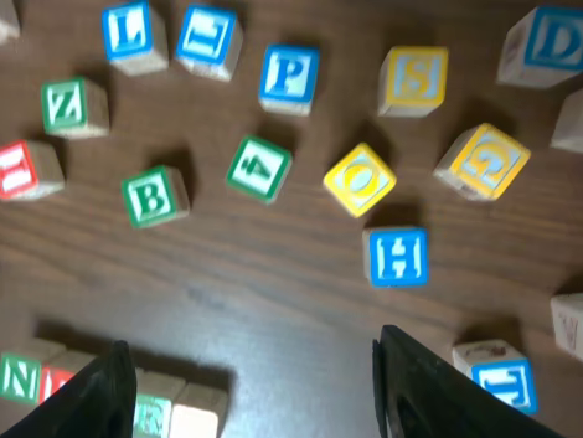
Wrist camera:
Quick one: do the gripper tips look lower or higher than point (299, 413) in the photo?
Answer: higher
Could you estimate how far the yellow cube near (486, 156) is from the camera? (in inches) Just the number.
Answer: 8.3
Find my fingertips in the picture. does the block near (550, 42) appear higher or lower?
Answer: higher
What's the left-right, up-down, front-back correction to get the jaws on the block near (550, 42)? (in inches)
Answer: 6.1 right / 2.7 up / 6.0 forward
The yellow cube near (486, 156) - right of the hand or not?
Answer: yes
